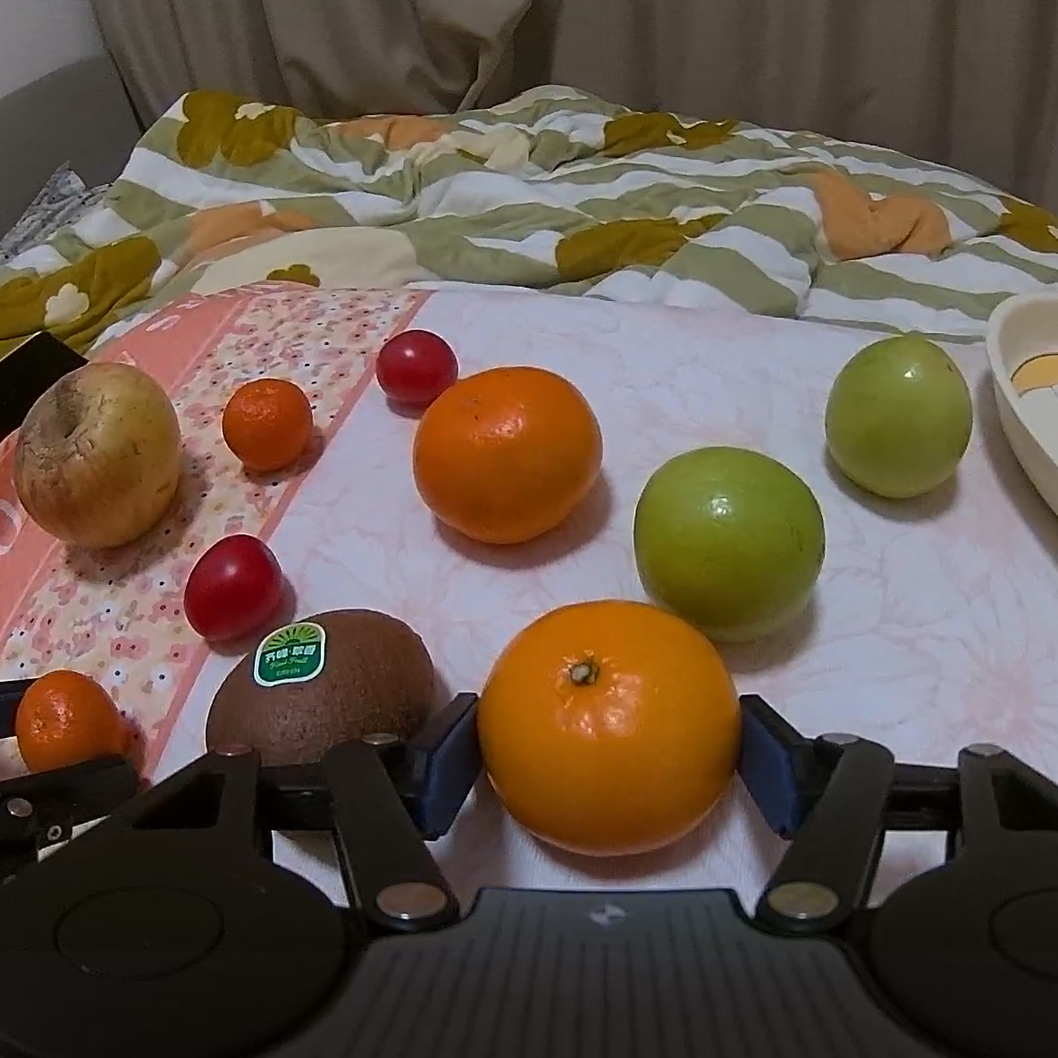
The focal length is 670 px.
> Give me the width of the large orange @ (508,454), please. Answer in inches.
Approx. 2.3in
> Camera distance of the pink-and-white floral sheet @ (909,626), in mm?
Approx. 188mm
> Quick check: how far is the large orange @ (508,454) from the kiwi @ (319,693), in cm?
Approx. 8.4cm
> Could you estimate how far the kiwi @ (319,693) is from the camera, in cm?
Approx. 13.5cm
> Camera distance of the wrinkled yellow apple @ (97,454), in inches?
Approx. 7.0in
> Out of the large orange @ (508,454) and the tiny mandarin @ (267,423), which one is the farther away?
The tiny mandarin
